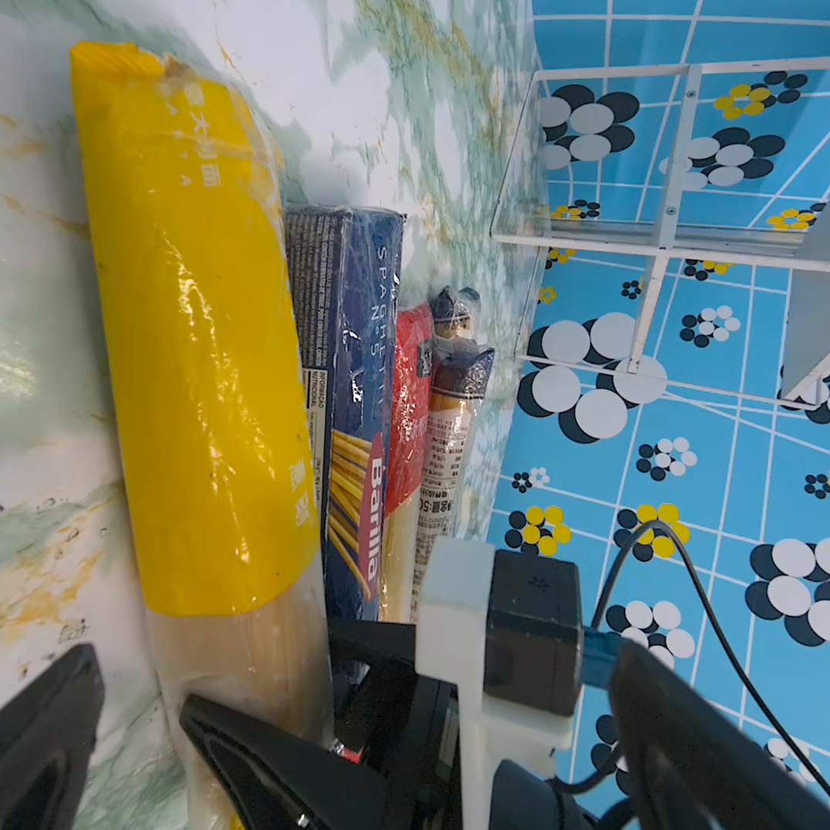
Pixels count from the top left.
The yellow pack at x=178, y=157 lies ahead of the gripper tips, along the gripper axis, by 8cm.
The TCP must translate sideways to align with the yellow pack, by 4cm to the left.
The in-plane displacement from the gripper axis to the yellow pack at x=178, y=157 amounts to 4cm to the left and 7cm up.
